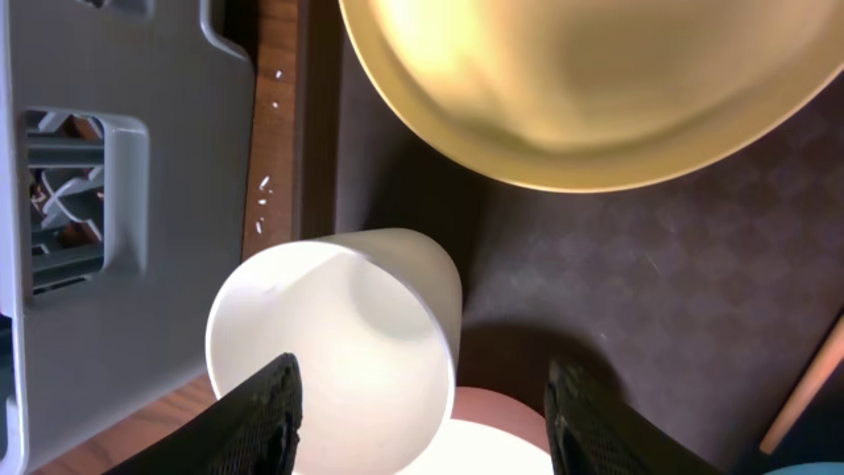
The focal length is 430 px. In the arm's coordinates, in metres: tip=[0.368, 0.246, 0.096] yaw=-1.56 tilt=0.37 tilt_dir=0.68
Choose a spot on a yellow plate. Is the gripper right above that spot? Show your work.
Yellow plate: at (582, 96)
Where the gripper would land: (453, 320)
Gap right in the image ~ 0.042 m
Gap up in the image ~ 0.079 m
Image right, in the arm's axes = (cos(yaw), sin(yaw)) = (cos(-1.56), sin(-1.56)) = (0.011, -1.000)
Image up, in the arm's axes = (-sin(yaw), cos(yaw)) = (1.000, 0.011)
Move = gap right * image right + gap up * image up = 0.042 * (0.011, -1.000) + 0.079 * (1.000, 0.011) = (0.079, -0.041) m
New position = tip + move = (0.368, 0.246) + (0.079, -0.041) = (0.447, 0.205) m
Distance to move = sqrt(0.079**2 + (-0.041)**2) = 0.089 m
Lined up (within 0.02 m)? 0.089 >= 0.02, so no
